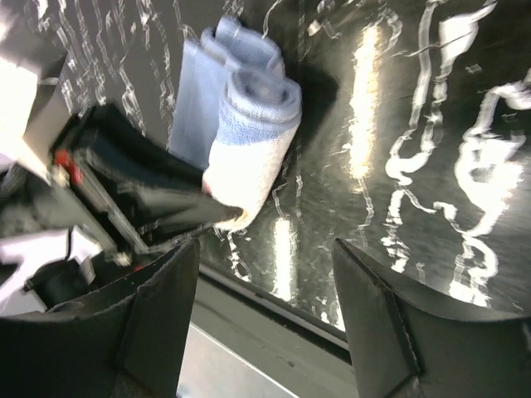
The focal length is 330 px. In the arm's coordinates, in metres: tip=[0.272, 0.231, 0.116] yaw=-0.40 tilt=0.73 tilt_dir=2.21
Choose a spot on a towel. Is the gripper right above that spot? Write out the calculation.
Towel: at (233, 47)
Where the gripper would land: (361, 168)
Gap right in the picture ≈ -0.100 m
Gap up in the picture ≈ 0.072 m
Picture right, in the arm's axes = (cos(yaw), sin(yaw)) = (cos(-0.40), sin(-0.40)) = (0.921, -0.389)
Picture up, in the arm's axes = (-sin(yaw), cos(yaw)) = (0.389, 0.921)
Move = gap right × picture right + gap up × picture up = -0.100 × (0.921, -0.389) + 0.072 × (0.389, 0.921) = (-0.064, 0.105) m
New position = tip + move = (0.272, 0.231) + (-0.064, 0.105) = (0.208, 0.336) m
Distance to move = √((-0.064)² + 0.105²) = 0.123 m
Lined up (within 0.02 m)? 0.123 ≥ 0.02, so no
